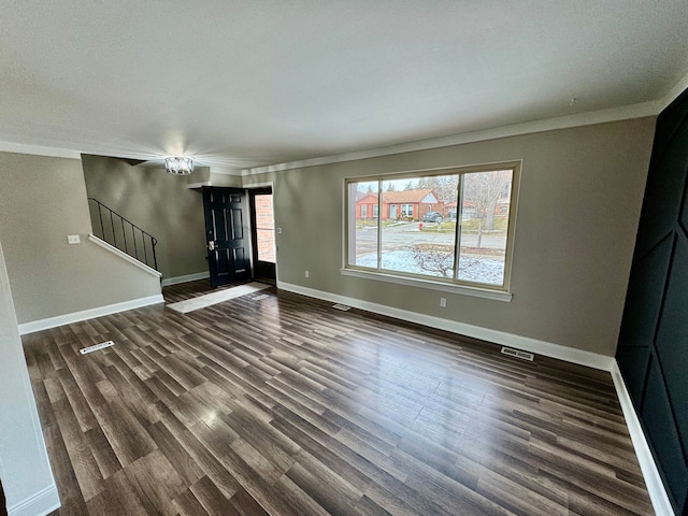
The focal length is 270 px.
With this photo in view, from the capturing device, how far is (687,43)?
1.53 m

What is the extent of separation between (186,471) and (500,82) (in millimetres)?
3463

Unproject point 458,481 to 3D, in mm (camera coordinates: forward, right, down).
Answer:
(1691, 711, 1385)

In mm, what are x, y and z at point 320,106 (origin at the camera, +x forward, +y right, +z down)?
(2455, -208, -1362)

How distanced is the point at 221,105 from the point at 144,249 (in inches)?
201

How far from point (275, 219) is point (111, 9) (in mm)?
4574

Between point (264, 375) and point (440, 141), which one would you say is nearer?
point (264, 375)

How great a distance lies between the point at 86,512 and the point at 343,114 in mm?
3351

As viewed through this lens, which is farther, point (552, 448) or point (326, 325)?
point (326, 325)

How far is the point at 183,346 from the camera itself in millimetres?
3430

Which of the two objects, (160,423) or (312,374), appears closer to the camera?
(160,423)

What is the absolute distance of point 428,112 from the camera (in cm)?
264

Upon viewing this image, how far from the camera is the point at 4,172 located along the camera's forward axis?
3.57 metres

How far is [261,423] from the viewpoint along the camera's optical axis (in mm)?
2170

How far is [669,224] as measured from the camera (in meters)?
1.93

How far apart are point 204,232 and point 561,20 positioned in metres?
7.29

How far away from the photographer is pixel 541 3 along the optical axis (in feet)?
4.12

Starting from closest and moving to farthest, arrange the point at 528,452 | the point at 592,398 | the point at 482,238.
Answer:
the point at 528,452, the point at 592,398, the point at 482,238

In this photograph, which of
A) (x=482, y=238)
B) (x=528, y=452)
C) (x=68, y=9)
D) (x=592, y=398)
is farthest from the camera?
(x=482, y=238)

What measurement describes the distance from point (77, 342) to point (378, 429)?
13.3ft

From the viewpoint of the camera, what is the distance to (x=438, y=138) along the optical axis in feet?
11.6

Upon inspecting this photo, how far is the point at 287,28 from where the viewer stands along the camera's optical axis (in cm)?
140

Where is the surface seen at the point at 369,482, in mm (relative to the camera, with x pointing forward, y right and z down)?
(1682, 156, 1384)
